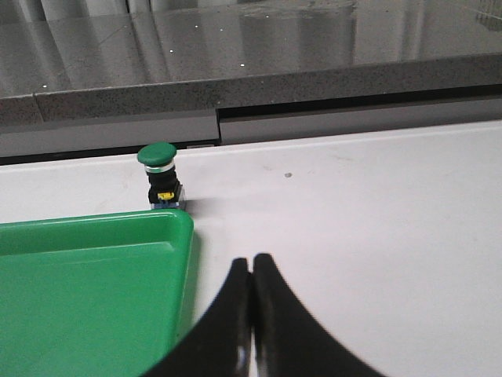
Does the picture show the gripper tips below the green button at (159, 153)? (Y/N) Y
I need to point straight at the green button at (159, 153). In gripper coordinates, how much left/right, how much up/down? 9.1 cm left, then 3.7 cm down
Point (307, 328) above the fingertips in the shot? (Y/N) N
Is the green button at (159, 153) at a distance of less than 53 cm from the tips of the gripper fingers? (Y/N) Y
